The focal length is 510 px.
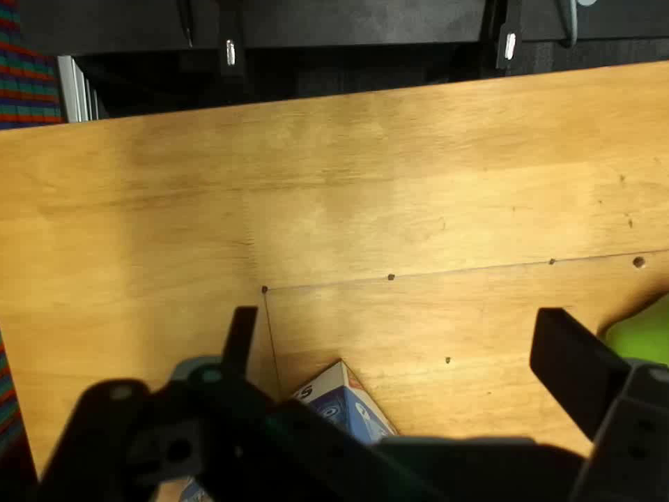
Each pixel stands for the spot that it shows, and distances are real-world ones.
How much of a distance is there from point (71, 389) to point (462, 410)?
1.129 ft

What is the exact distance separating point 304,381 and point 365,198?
0.554ft

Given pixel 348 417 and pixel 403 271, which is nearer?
pixel 348 417

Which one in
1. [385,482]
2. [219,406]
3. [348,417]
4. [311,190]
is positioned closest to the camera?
[385,482]

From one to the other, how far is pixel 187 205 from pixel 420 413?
26.6cm

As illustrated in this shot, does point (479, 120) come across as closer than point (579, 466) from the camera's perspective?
No

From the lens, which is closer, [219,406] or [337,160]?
[219,406]

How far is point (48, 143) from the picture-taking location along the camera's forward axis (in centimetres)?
39.0

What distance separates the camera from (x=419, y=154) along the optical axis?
39.9 centimetres

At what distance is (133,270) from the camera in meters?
0.415

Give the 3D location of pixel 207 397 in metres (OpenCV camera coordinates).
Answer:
(-0.027, 0.031, 0.106)

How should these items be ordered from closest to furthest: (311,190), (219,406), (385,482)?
(385,482) < (219,406) < (311,190)

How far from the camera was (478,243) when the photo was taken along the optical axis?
1.346ft

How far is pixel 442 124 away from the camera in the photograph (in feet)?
1.295

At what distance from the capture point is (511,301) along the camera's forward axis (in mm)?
422

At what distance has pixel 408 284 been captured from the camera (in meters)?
0.423

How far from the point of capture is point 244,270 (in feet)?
1.369

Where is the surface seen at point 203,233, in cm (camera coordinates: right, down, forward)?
(-10.7, -1.4, 40.9)

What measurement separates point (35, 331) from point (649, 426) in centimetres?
45.8

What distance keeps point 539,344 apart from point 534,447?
0.070m

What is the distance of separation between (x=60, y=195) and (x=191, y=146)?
0.115 meters

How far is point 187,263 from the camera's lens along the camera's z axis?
0.415 m

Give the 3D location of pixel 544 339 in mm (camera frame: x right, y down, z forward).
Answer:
(62, 27, 157)
